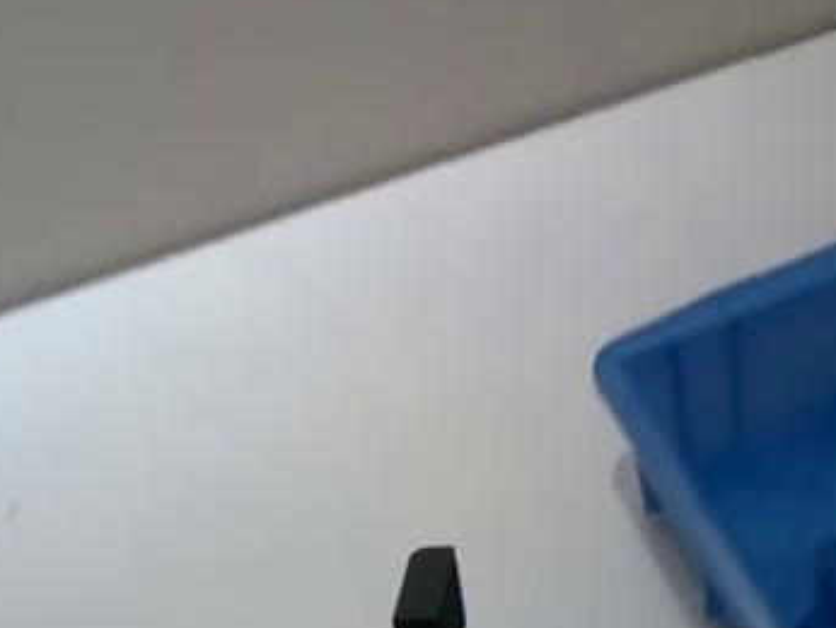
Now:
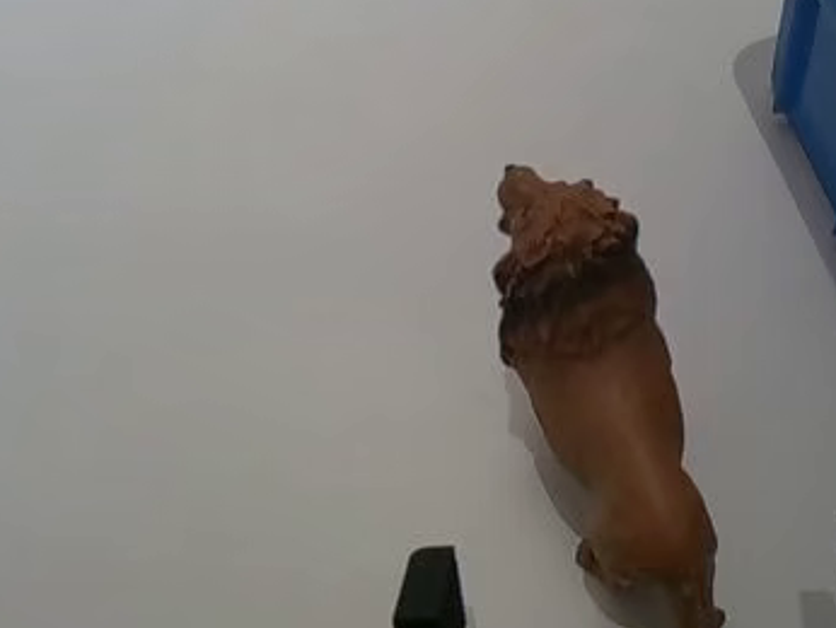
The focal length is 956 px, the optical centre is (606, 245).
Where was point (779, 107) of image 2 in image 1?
[652, 508]
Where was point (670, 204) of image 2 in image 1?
[574, 616]
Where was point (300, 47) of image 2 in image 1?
[264, 528]
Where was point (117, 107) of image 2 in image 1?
[118, 614]
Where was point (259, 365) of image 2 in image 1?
out of view
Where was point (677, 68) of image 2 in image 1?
[569, 489]
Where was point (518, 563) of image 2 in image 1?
out of view
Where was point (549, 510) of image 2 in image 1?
out of view
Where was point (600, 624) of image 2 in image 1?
out of view
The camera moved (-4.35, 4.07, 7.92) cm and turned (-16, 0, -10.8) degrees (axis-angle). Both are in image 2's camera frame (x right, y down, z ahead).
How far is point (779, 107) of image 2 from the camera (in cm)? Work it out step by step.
Match in image 1: (652, 508)
Lens distortion: small
With the camera's turn undone = (652, 508) rotated by (16, 0, 10.8) degrees = (627, 240)
Parallax in x = 627 - 779 = -152 px
Pixels from centre = 627 - 606 = 21 px
Depth = (focal length × move right - pixels from centre × move ahead) / parallax = (956 × (-4.35) - 21 × 7.92) / (-152) = (-4158.6 - 166.32) / (-152) = -4324.92 / (-152) = 28.5 cm
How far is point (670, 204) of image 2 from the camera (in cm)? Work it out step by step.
Match in image 1: (574, 616)
Lens distortion: small
With the camera's turn undone = (574, 616) rotated by (16, 0, 10.8) degrees = (536, 322)
Parallax in x = 536 - 670 = -134 px
Pixels from centre = 536 - 606 = -70 px
Depth = (focal length × move right - pixels from centre × move ahead) / parallax = (956 × (-4.35) - (-70) × 7.92) / (-134) = (-4158.6 - (-554.4)) / (-134) = -3604.2 / (-134) = 26.9 cm
